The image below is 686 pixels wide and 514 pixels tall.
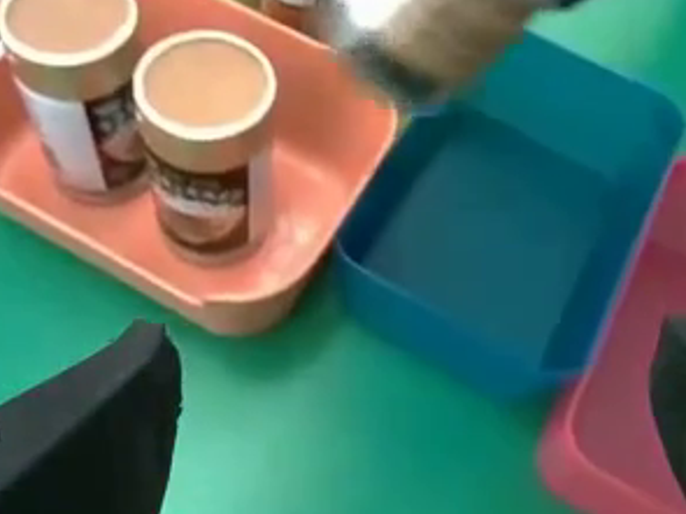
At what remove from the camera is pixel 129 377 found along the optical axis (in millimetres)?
86

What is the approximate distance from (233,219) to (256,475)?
120 mm

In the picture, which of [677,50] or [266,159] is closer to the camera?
[266,159]

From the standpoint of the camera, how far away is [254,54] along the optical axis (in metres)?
0.324

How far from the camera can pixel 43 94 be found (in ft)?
1.084

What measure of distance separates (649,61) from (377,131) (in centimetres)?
25.1

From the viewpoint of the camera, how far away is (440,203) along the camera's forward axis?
1.428 ft

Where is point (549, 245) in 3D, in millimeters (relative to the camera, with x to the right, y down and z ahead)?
(119, -7, 431)

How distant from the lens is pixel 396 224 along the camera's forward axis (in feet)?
1.392

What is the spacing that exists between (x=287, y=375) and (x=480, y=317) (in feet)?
0.353

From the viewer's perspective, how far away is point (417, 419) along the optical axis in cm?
37.5

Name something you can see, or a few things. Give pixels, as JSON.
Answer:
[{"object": "orange tray", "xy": [38, 187]}]

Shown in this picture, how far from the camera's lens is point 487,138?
1.515 ft

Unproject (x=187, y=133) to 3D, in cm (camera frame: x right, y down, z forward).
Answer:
(-6.3, -5.0, 30.2)

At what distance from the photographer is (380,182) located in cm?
37.6

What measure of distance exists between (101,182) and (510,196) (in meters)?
0.231

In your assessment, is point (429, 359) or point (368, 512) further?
point (429, 359)

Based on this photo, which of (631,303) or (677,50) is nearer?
(631,303)
